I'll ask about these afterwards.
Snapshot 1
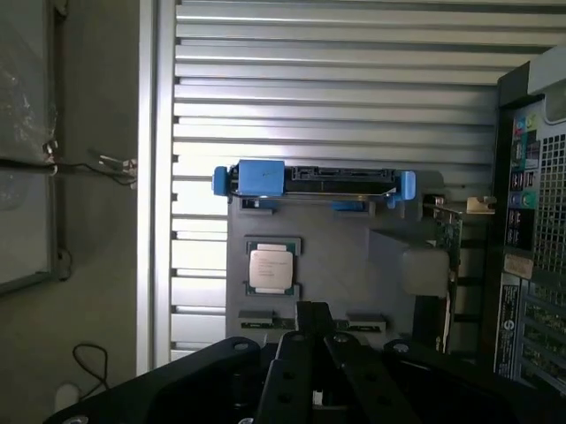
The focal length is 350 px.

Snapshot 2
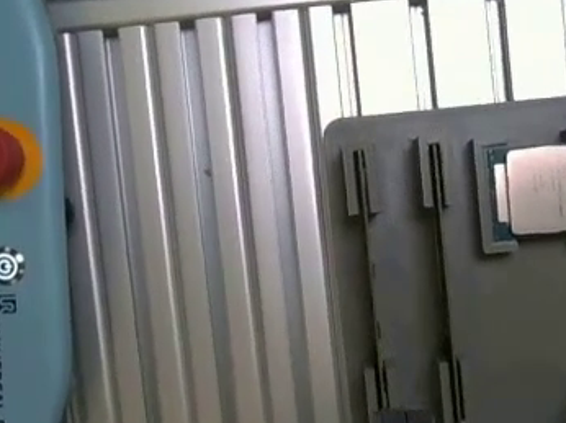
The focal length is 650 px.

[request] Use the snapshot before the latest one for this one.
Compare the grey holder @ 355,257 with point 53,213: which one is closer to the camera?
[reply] grey holder @ 355,257
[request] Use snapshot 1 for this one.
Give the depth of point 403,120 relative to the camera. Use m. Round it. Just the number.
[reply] 0.35
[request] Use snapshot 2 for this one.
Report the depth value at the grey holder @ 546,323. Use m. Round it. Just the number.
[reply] 0.31
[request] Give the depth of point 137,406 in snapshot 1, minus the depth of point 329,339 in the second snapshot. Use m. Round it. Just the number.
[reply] -0.26
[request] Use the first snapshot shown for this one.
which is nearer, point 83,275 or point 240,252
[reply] point 240,252
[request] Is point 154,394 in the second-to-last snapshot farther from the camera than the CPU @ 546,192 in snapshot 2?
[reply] No
